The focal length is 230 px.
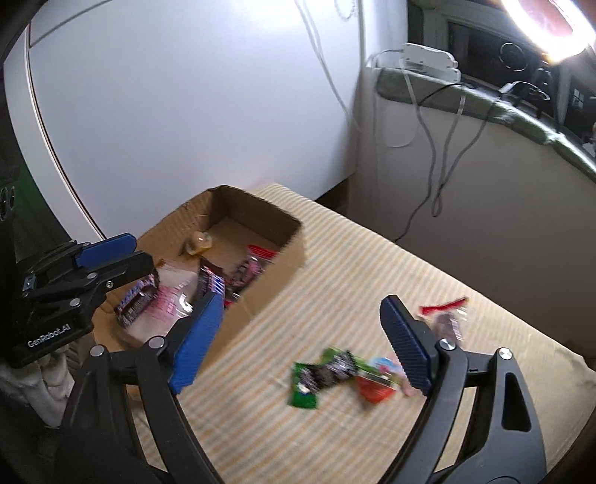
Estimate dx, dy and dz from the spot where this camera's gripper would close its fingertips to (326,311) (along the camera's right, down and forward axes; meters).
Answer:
(0.028, 0.045, 0.108)

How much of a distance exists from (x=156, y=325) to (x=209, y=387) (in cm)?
8.3

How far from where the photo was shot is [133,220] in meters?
0.269

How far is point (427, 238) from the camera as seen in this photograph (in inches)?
22.82

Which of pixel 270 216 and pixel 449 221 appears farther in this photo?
pixel 449 221

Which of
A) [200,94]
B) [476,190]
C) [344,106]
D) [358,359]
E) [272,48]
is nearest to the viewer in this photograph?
[358,359]

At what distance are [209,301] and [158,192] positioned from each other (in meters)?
0.265

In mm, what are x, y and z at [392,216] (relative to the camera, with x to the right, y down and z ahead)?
(274, -56, 638)

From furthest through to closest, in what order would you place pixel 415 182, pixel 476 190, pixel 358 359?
pixel 415 182 > pixel 476 190 > pixel 358 359

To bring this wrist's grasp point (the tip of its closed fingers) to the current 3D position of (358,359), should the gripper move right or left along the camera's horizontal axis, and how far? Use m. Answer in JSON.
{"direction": "right", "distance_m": 0.056}

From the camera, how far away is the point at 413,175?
520 mm

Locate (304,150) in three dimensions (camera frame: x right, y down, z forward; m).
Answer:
(0.012, -0.181, 0.469)

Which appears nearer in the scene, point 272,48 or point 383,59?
point 272,48

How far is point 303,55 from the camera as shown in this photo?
0.327 metres

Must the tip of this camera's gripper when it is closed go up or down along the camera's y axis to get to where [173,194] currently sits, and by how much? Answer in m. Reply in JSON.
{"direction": "up", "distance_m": 0.098}

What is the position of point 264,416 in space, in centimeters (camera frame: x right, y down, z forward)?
(-3.2, 16.7, 16.0)

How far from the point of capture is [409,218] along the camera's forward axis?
59.2 centimetres

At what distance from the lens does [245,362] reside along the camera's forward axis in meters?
0.201

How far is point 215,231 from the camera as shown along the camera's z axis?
1.079 feet

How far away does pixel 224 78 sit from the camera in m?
0.264

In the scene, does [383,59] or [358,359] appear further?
[383,59]

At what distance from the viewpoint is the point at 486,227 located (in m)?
0.417

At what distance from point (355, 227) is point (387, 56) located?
46.7 cm

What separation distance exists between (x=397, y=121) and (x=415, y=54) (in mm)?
192

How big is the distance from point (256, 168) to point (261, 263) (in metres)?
0.225

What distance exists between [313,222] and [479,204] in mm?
408

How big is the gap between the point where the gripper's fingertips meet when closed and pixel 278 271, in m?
0.100
